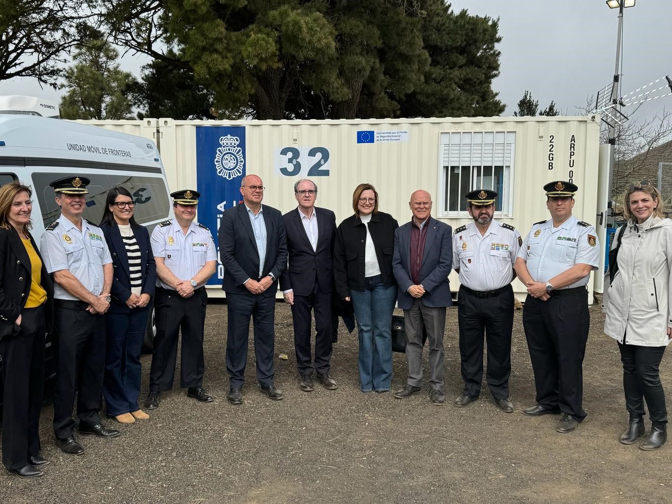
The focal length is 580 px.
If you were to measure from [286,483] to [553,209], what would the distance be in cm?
279

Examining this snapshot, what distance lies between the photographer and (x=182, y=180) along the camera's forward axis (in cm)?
904

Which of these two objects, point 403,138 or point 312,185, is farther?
point 403,138

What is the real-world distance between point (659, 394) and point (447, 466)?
62.0 inches

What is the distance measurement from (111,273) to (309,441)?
187 cm

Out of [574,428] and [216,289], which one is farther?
[216,289]

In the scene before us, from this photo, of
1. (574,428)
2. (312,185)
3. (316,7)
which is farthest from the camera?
(316,7)

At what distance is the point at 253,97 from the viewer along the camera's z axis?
1562cm

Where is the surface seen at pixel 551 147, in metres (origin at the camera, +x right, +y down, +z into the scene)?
(3.10, -1.51, 8.44)

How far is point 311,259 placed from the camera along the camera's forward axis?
5.19 meters

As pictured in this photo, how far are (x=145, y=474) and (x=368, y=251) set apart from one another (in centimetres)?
252

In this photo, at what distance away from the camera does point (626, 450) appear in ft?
13.3

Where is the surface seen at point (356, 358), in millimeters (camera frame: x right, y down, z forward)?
(221, 1174, 6412)

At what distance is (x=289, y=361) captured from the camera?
631 centimetres

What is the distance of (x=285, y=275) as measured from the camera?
5.26 meters

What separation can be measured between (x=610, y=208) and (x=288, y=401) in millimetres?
6043

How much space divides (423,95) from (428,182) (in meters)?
12.5

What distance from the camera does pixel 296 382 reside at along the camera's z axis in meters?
5.59

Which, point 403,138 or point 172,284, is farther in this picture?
point 403,138

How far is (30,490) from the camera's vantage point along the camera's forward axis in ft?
11.4

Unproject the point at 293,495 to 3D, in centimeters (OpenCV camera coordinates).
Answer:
(-25, 144, 345)

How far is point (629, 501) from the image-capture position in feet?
11.1

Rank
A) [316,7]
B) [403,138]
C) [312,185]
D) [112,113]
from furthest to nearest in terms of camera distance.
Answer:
[112,113], [316,7], [403,138], [312,185]
